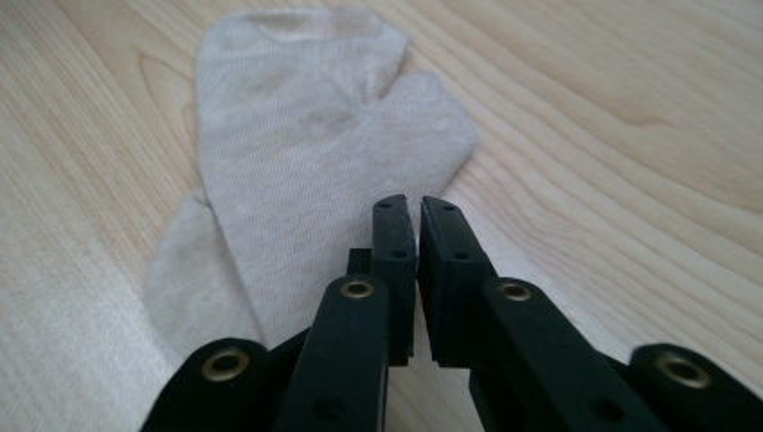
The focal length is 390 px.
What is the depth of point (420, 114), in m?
0.140
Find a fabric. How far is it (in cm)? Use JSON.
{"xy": [330, 134], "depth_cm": 11.7}
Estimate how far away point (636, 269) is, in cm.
12.1
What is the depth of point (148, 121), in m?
0.133
